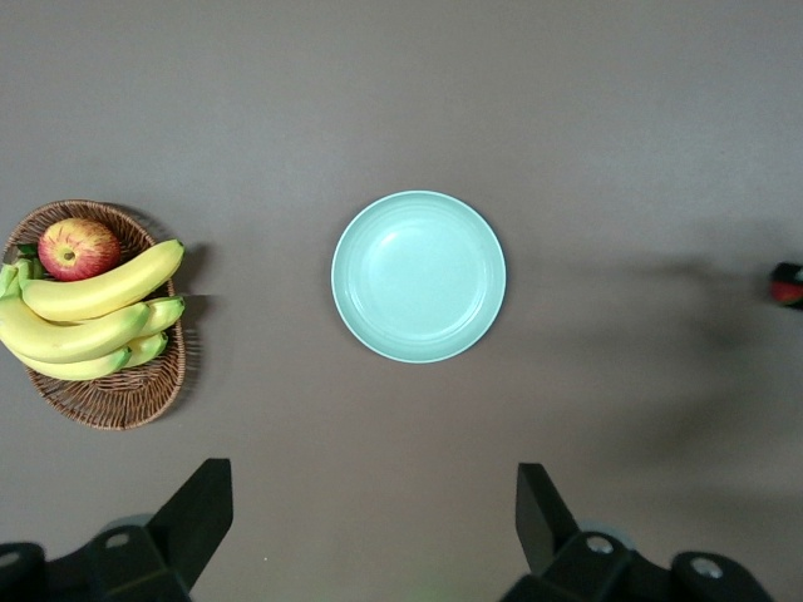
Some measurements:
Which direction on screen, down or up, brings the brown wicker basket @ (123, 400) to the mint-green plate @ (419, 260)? up
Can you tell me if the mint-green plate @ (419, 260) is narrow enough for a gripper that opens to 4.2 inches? no
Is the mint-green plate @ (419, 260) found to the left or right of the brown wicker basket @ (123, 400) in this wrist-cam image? right
